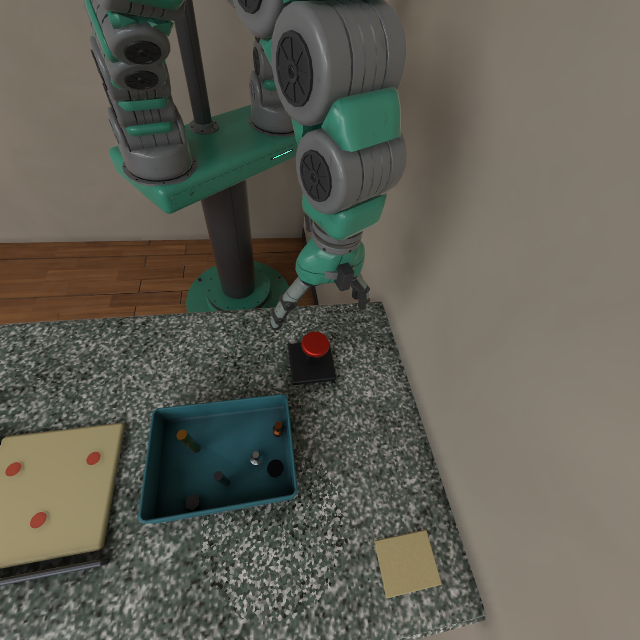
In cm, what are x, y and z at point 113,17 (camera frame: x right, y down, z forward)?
(-29.1, -42.6, 43.0)

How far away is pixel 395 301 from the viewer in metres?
0.682

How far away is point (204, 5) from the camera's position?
3.461 ft

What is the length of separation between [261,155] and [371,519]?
0.976 metres

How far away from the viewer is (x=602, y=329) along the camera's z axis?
270 millimetres

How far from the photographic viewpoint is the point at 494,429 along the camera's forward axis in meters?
0.408

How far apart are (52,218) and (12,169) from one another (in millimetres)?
270

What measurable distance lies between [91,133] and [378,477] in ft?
5.656

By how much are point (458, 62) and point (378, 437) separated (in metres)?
0.606

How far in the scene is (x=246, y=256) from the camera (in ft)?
4.266

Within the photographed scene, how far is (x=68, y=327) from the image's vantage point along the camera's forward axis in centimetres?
62.3

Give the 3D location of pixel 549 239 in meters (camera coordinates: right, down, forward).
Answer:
(0.236, -0.083, 0.313)

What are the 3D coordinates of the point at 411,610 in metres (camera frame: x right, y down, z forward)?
(0.133, 0.422, 0.443)

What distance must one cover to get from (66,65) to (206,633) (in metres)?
1.724

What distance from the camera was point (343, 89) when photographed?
0.228 metres

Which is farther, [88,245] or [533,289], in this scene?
[88,245]

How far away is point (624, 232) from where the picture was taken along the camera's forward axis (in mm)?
249

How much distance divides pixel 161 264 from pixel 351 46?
5.838 ft

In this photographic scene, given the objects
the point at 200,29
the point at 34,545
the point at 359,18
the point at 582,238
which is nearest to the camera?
the point at 359,18

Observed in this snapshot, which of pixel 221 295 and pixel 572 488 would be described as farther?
pixel 221 295

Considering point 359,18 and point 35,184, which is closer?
point 359,18

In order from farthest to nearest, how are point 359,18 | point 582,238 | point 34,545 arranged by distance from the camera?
point 34,545
point 582,238
point 359,18

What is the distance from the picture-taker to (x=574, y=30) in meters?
0.276
